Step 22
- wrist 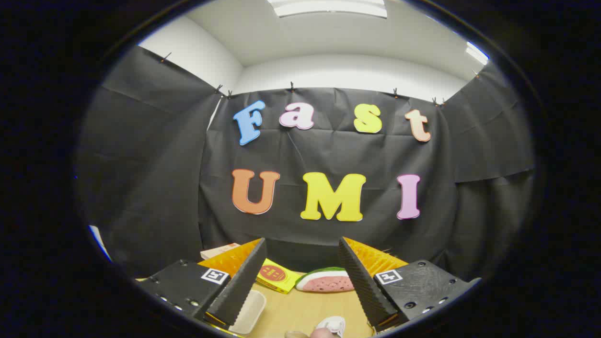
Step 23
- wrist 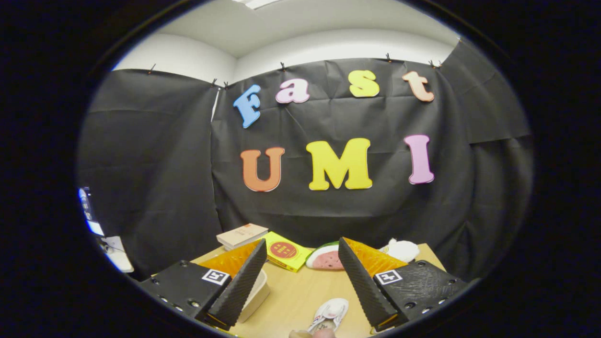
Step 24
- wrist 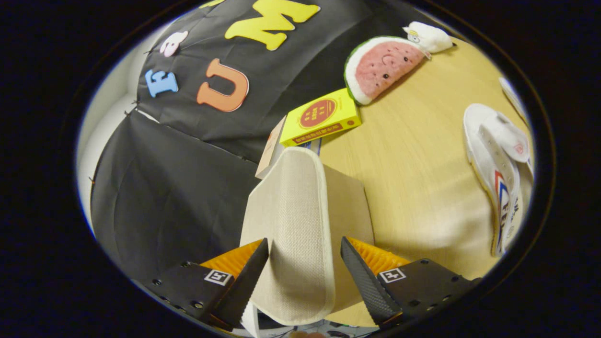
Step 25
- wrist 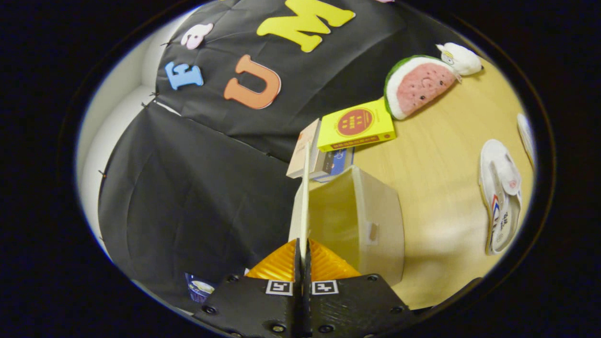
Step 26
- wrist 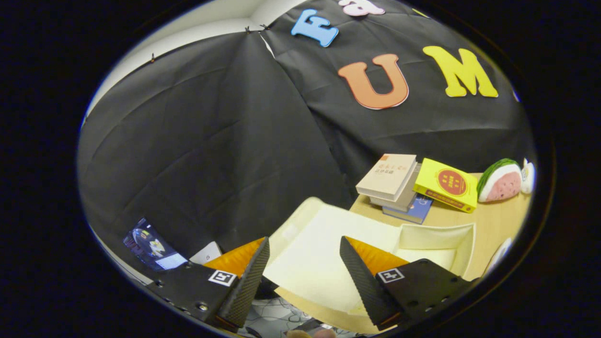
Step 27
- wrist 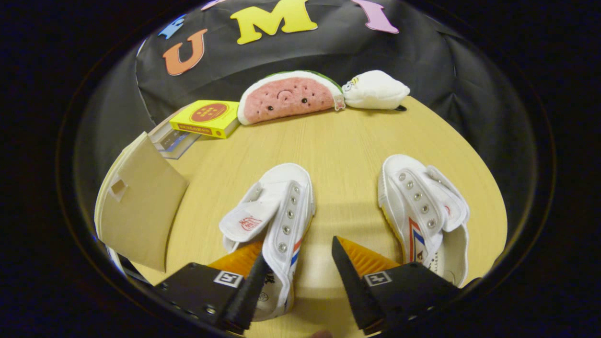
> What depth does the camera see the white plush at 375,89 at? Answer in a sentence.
The white plush at 375,89 sits 30.5 cm from the camera.
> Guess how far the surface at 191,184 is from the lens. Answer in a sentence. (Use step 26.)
The estimated depth of the surface at 191,184 from the camera is 58.4 cm.
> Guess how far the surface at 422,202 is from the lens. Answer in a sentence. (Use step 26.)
Along the camera's viewing axis, the surface at 422,202 is 39.6 cm out.
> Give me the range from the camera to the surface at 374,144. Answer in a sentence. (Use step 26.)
The distance between the lens and the surface at 374,144 is 74.2 cm.
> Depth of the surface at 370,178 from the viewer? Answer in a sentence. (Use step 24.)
From where the picture was taken, the surface at 370,178 is about 28.9 cm away.
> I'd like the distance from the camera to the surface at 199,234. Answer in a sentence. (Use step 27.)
The scene depth at the surface at 199,234 is 18.8 cm.
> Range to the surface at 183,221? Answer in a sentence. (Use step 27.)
The surface at 183,221 has a depth from the camera of 21.2 cm.
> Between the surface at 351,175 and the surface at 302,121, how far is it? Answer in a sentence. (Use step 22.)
As the crow flies, the surface at 302,121 to the surface at 351,175 is 51.6 cm.
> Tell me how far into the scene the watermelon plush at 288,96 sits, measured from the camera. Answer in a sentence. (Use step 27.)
The watermelon plush at 288,96 has a depth from the camera of 34.4 cm.
